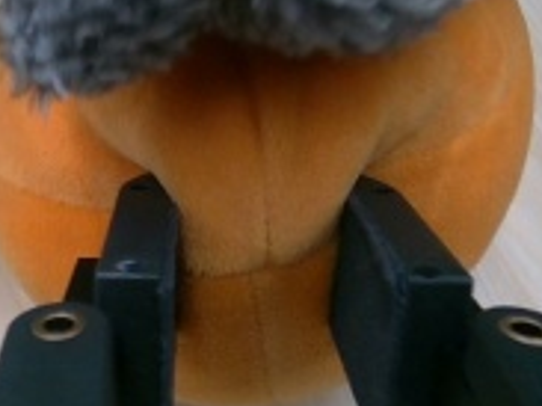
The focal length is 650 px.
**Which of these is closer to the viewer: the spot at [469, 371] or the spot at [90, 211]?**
spot at [469, 371]

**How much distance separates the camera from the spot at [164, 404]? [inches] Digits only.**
2.9

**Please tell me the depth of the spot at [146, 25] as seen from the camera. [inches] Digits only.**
2.5

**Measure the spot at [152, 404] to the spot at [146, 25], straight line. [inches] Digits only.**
1.7

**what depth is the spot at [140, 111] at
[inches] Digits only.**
3.2

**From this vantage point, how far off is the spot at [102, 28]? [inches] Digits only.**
2.5

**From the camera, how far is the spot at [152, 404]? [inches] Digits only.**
2.9

